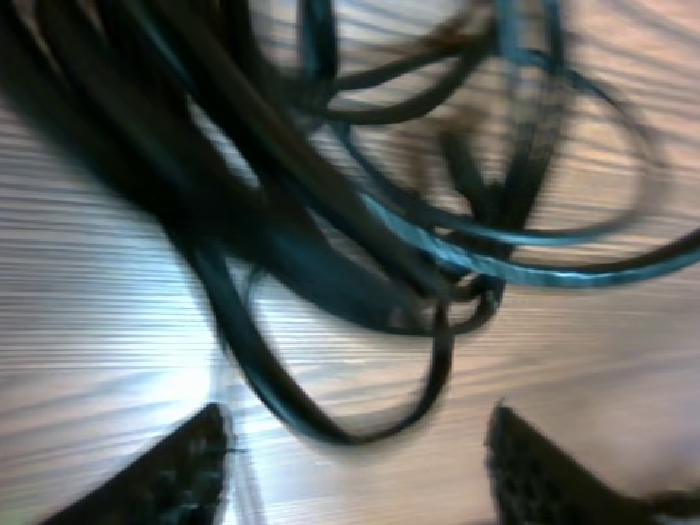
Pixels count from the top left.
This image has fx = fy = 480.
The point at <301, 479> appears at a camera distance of 10.1 inches.
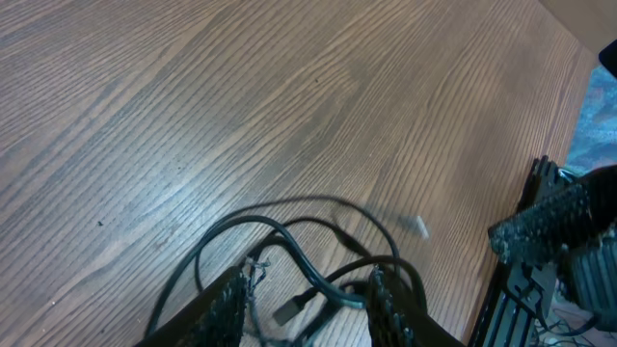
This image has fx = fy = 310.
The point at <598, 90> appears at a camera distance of 28.8 inches.
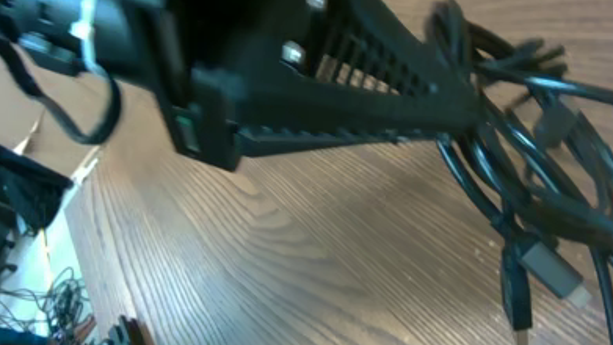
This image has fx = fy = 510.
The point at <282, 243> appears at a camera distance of 18.1 inches.
